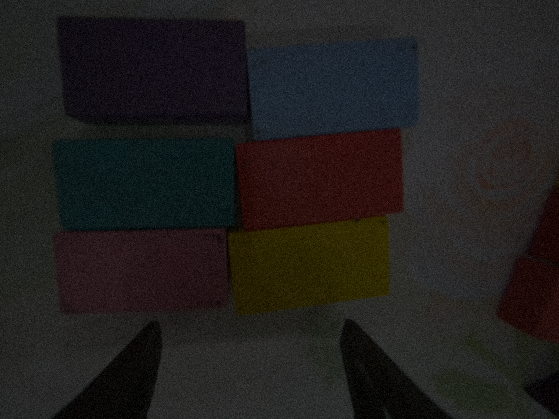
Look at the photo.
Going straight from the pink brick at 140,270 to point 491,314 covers 15.8 cm.
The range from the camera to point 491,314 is 12.5 cm.
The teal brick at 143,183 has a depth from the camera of 7.5 cm.
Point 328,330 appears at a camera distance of 11.1 cm.
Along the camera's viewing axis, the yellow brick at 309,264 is 9.0 cm out.
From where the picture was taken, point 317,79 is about 8.2 cm away.
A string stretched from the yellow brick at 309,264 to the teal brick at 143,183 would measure 6.5 cm.
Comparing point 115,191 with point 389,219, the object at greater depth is point 389,219.
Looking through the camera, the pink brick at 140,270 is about 7.9 cm away.
